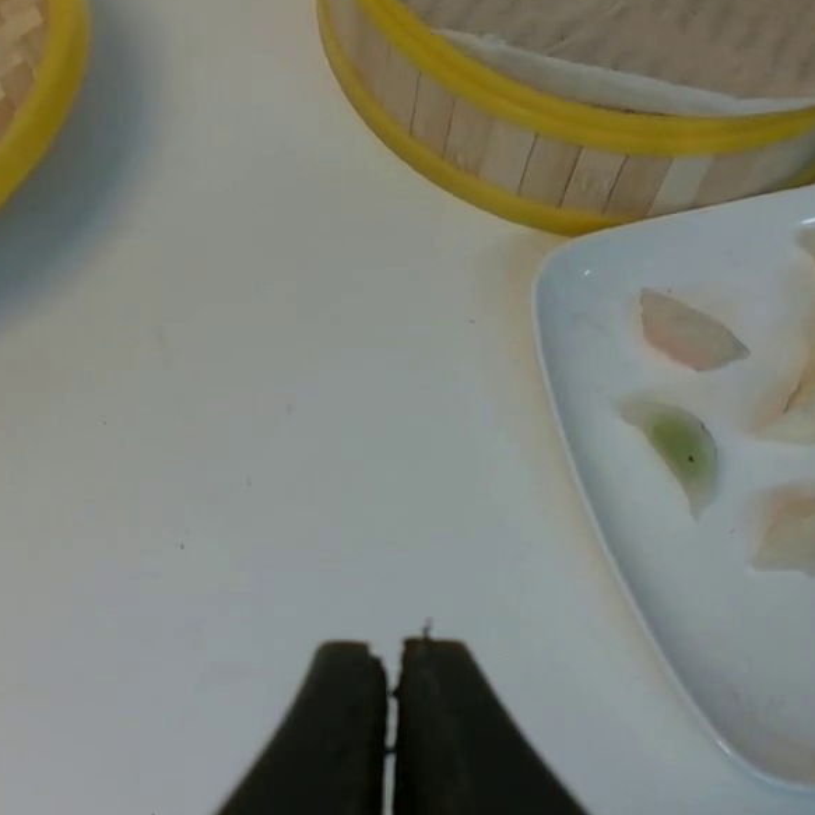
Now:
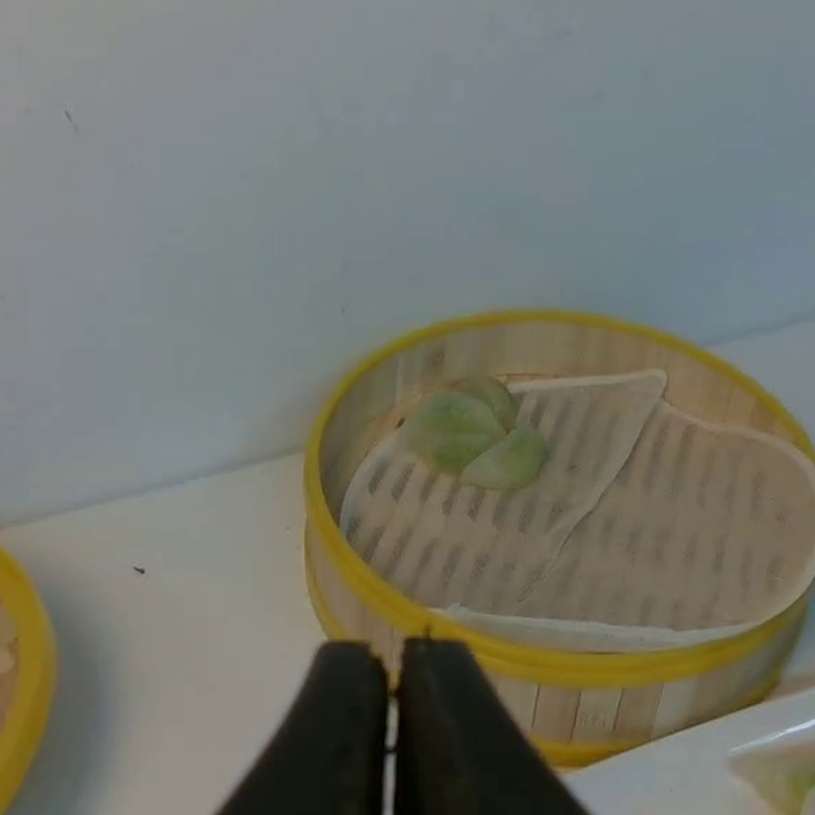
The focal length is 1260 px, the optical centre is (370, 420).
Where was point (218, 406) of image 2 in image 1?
out of view
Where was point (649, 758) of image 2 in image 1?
[715, 217]
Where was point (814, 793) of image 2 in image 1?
out of view
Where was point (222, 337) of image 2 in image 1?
out of view
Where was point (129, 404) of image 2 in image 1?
out of view
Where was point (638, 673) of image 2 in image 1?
[728, 119]
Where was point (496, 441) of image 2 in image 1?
out of view
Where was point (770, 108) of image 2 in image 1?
out of view
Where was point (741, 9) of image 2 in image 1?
out of view
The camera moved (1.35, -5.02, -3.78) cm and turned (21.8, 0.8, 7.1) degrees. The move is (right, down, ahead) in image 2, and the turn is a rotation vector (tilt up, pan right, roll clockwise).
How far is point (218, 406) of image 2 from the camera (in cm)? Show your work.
Same point in image 1: out of view, so can't triangulate
Depth ≈ 70.8 cm
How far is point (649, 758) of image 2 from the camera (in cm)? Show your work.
Same point in image 1: (715, 217)
Lens distortion: small
With the camera's turn undone = (715, 217) rotated by (-21.8, -0.8, -7.1) degrees = (700, 661)
Shift in y = 661 − 758 = -97 px
Pixels from centre = 661 − 420 = 241 px
Depth = (focal length × move down − pixels from centre × move ahead) / shift = (1260 × (-5.02) − 241 × (-3.78)) / (-97) = (-6325.2 − (-910.98)) / (-97) = -5414.22 / (-97) = 55.8 cm
